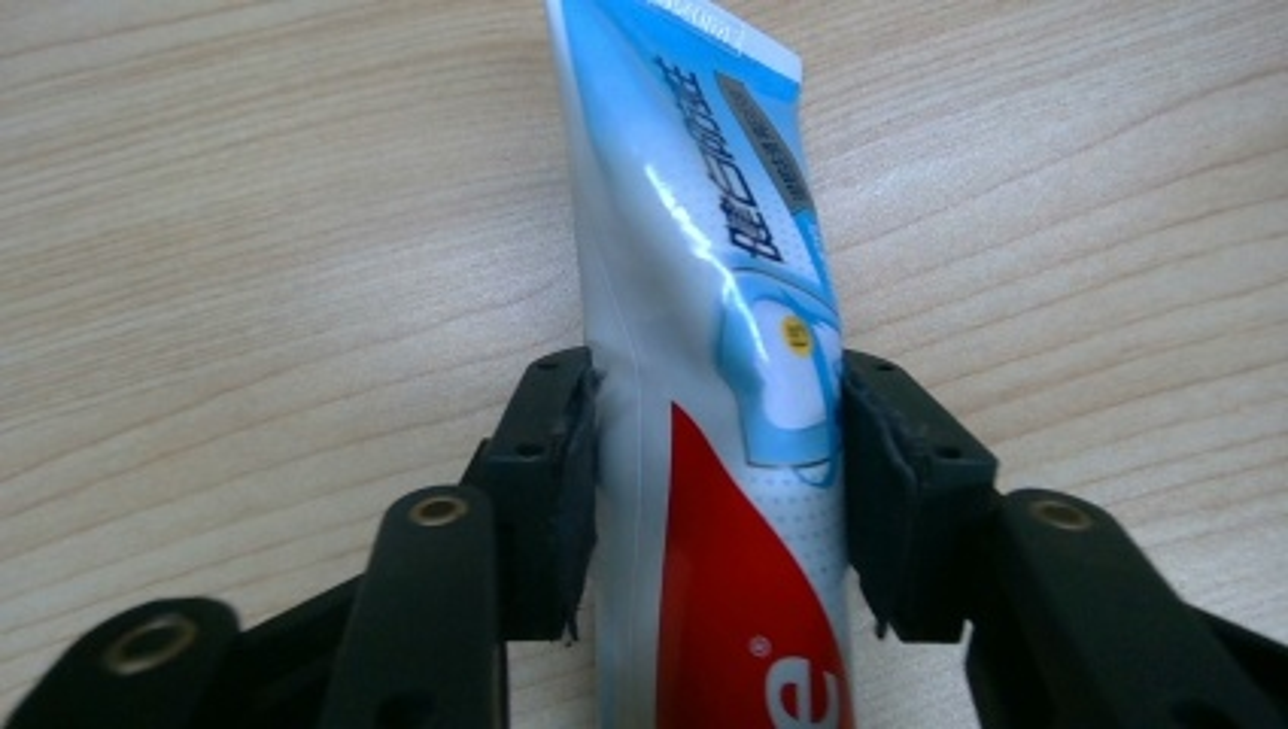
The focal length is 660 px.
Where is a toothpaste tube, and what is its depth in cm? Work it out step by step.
Location: (712, 326)
Edges: (599, 370), (839, 352)
Apparent size = √((839 − 599)² + (370 − 352)²) = 241 px
Actual size ≈ 3.1 cm
Distance = focal length × actual size ÷ apparent size = 660 × 3.1 ÷ 241 = 8.5 cm
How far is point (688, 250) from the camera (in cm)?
7.8
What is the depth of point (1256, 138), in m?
0.126
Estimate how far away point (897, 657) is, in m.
0.114
